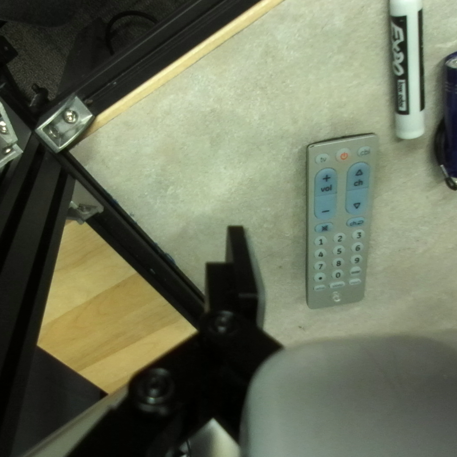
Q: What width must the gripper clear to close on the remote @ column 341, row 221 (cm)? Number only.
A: 4.9
